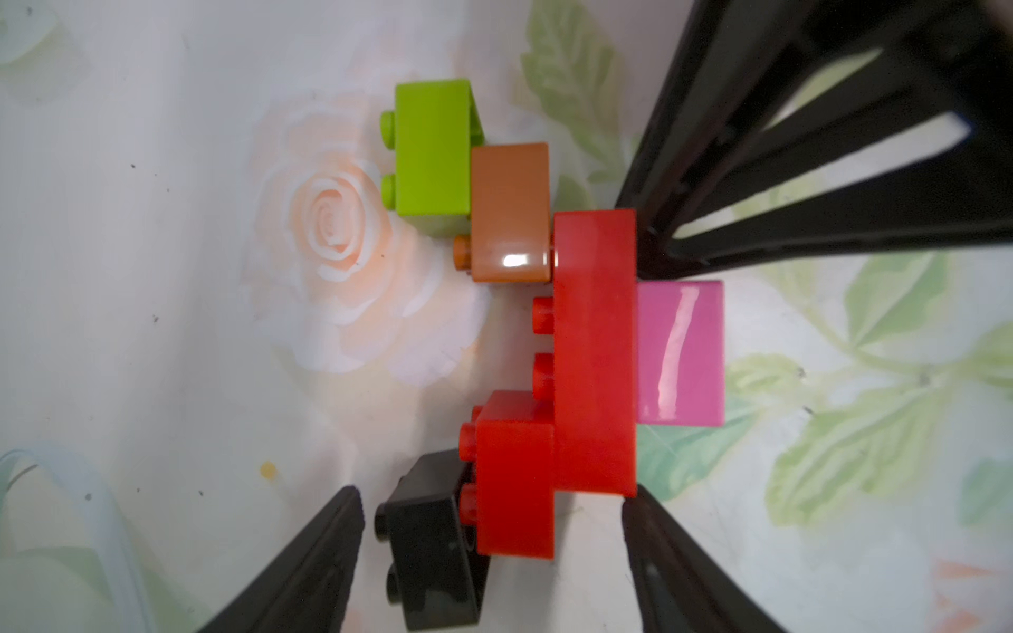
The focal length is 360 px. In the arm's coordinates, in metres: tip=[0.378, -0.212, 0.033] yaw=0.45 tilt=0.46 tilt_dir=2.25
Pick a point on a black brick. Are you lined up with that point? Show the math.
Black brick: at (432, 559)
Where the gripper would land: (496, 507)
Gap right in the picture ≈ -0.018 m
Gap up in the picture ≈ -0.014 m
Picture right, in the arm's axes = (cos(yaw), sin(yaw)) = (cos(0.45), sin(0.45)) = (0.900, 0.435)
Picture up, in the arm's axes = (-sin(yaw), cos(yaw)) = (-0.435, 0.900)
Move = gap right × picture right + gap up × picture up = -0.018 × (0.900, 0.435) + (-0.014) × (-0.435, 0.900) = (-0.010, -0.020) m
Target = tip + move = (0.378, -0.212) + (-0.010, -0.020) = (0.368, -0.232) m
Length of the move = √((-0.010)² + (-0.020)²) = 0.022 m
Lined up (within 0.02 m)? 0.022 ≥ 0.02, so no
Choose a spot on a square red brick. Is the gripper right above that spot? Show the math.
Square red brick: at (514, 477)
Where the gripper would land: (496, 507)
Gap right in the picture ≈ 0.005 m
Gap up in the picture ≈ 0.010 m
Picture right, in the arm's axes = (cos(yaw), sin(yaw)) = (cos(0.45), sin(0.45)) = (0.900, 0.435)
Picture up, in the arm's axes = (-sin(yaw), cos(yaw)) = (-0.435, 0.900)
Move = gap right × picture right + gap up × picture up = 0.005 × (0.900, 0.435) + 0.010 × (-0.435, 0.900) = (0.000, 0.011) m
Target = tip + move = (0.378, -0.212) + (0.000, 0.011) = (0.378, -0.201) m
Length of the move = √(0.000² + 0.011²) = 0.011 m
Lined up (within 0.02 m)? 0.011 < 0.02, so yes
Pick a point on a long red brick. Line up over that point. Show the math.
Long red brick: at (593, 273)
Where the gripper would land: (496, 507)
Gap right in the picture ≈ 0.025 m
Gap up in the picture ≈ 0.059 m
Picture right, in the arm's axes = (cos(yaw), sin(yaw)) = (cos(0.45), sin(0.45)) = (0.900, 0.435)
Picture up, in the arm's axes = (-sin(yaw), cos(yaw)) = (-0.435, 0.900)
Move = gap right × picture right + gap up × picture up = 0.025 × (0.900, 0.435) + 0.059 × (-0.435, 0.900) = (-0.003, 0.064) m
Target = tip + move = (0.378, -0.212) + (-0.003, 0.064) = (0.375, -0.148) m
Length of the move = √((-0.003)² + 0.064²) = 0.064 m
Already lined up (within 0.02 m)? 0.064 ≥ 0.02, so no
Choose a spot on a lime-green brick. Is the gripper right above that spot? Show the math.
Lime-green brick: at (432, 160)
Where the gripper would land: (496, 507)
Gap right in the picture ≈ -0.017 m
Gap up in the picture ≈ 0.088 m
Picture right, in the arm's axes = (cos(yaw), sin(yaw)) = (cos(0.45), sin(0.45)) = (0.900, 0.435)
Picture up, in the arm's axes = (-sin(yaw), cos(yaw)) = (-0.435, 0.900)
Move = gap right × picture right + gap up × picture up = -0.017 × (0.900, 0.435) + 0.088 × (-0.435, 0.900) = (-0.054, 0.072) m
Target = tip + move = (0.378, -0.212) + (-0.054, 0.072) = (0.324, -0.140) m
Length of the move = √((-0.054)² + 0.072²) = 0.090 m
Lined up (within 0.02 m)? 0.090 ≥ 0.02, so no
